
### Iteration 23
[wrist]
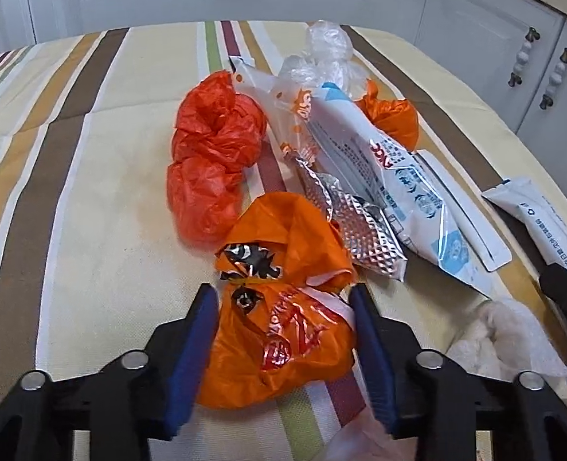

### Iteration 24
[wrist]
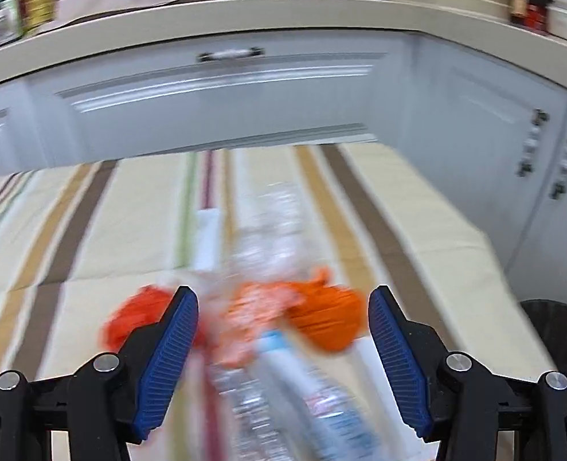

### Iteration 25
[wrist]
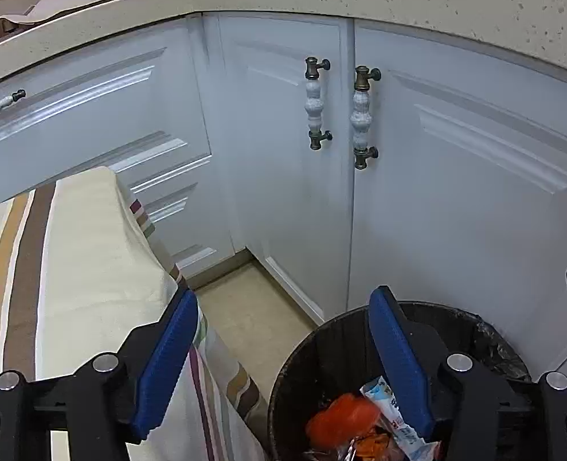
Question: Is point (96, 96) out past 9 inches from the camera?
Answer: Yep.

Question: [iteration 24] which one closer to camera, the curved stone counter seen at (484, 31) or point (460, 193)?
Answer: The curved stone counter seen at (484, 31).

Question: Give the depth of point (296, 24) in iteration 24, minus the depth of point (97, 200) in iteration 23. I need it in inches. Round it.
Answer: 15 inches.

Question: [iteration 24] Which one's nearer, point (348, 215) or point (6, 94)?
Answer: Point (348, 215).

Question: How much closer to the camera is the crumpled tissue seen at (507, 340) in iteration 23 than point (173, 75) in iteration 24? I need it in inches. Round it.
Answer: 18 inches.

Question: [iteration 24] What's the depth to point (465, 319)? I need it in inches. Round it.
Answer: Approx. 9 inches.

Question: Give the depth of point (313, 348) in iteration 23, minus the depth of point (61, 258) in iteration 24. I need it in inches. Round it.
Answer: -7 inches.

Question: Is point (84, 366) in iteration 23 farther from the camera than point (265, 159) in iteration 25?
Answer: Nope.

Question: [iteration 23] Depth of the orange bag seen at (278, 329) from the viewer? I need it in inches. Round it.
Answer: Approx. 4 inches.

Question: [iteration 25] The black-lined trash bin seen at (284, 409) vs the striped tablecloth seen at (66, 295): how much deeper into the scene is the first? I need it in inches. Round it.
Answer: Approx. 5 inches.

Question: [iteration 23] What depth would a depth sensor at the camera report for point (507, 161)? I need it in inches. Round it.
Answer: Approx. 9 inches.

